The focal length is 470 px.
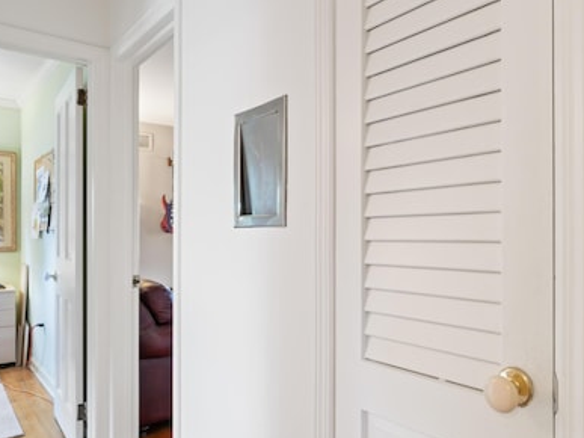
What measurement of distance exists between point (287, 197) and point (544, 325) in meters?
0.75

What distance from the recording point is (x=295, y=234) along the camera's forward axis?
124cm

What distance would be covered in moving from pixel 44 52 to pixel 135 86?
0.42 meters

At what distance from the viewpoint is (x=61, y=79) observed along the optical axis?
366 cm

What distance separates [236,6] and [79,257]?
5.52ft

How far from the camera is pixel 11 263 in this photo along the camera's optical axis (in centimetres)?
490

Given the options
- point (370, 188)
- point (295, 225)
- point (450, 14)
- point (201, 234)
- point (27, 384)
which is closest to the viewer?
point (450, 14)

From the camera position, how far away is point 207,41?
171cm

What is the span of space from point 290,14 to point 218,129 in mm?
483

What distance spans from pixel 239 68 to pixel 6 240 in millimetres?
4244

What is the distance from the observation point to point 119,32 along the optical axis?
251cm

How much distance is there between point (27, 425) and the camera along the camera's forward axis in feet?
10.2

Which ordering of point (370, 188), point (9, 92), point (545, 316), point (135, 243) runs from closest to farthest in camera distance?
point (545, 316), point (370, 188), point (135, 243), point (9, 92)

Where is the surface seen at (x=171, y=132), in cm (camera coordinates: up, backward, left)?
(93, -536, 129)

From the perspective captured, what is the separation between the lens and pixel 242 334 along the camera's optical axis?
1449 millimetres

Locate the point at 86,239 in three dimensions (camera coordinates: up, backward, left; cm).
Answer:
(-11, -260, 107)

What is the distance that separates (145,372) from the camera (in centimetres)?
286

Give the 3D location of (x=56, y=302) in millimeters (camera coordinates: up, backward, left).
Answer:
(-568, -3292, 1554)

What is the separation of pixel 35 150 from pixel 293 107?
3.89 metres

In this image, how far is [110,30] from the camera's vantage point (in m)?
2.62

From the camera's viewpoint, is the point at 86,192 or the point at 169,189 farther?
the point at 169,189

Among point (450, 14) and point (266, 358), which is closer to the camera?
point (450, 14)

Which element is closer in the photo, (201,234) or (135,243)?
(201,234)
